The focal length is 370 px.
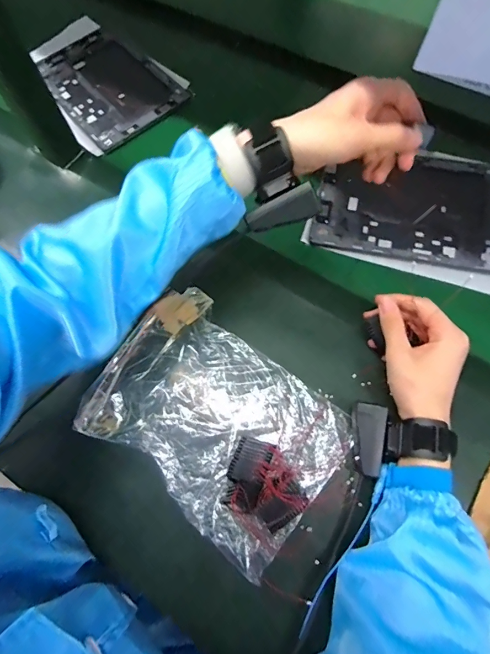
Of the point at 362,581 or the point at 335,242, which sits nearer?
the point at 362,581

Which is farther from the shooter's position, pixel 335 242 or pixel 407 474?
pixel 335 242

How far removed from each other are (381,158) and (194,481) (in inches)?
14.72

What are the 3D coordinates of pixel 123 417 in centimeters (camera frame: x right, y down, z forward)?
(-13.5, 10.0, 41.1)

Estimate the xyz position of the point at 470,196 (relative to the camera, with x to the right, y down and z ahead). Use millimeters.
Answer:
(304, -175, 498)

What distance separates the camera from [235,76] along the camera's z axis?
576mm

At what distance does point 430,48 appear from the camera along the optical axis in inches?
17.09

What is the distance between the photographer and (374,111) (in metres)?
0.329

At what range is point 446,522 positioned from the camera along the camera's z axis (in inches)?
11.85

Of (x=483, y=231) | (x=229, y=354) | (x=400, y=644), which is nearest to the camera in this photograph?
(x=400, y=644)

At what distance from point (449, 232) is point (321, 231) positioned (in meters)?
0.165

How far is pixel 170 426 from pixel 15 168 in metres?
0.468

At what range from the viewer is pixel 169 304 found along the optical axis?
457 millimetres

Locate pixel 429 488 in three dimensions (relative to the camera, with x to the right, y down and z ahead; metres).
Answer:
(0.161, 0.140, 0.322)

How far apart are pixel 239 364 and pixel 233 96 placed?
43.2cm

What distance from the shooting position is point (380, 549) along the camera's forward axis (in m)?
0.306

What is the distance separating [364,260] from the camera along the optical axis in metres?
0.473

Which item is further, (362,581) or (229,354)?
(229,354)

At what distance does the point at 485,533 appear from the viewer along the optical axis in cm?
35.2

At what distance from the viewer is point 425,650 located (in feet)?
0.876

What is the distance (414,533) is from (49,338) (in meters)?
0.354

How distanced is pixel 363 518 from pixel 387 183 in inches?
16.69

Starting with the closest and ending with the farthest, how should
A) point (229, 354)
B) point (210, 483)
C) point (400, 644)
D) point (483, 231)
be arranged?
1. point (400, 644)
2. point (210, 483)
3. point (229, 354)
4. point (483, 231)
